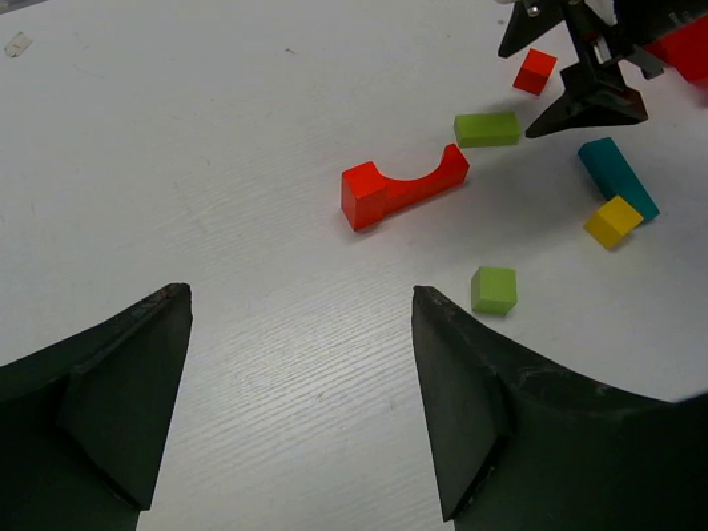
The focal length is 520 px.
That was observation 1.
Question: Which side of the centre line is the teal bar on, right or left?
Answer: right

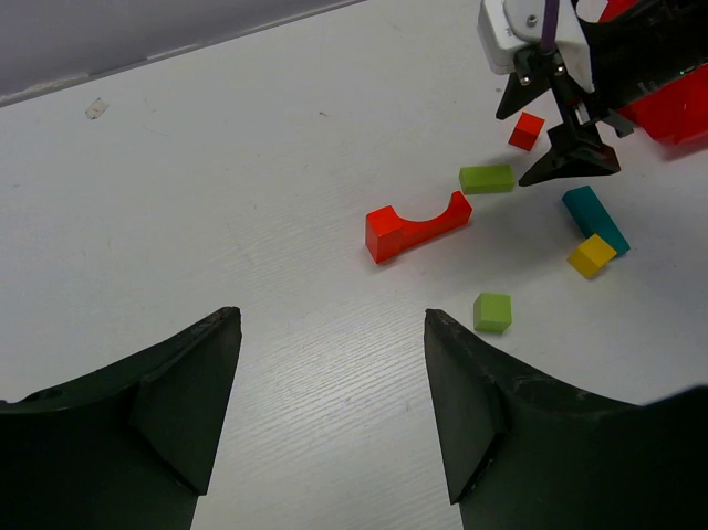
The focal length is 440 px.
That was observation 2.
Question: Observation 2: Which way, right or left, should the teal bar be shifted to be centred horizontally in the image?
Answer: left

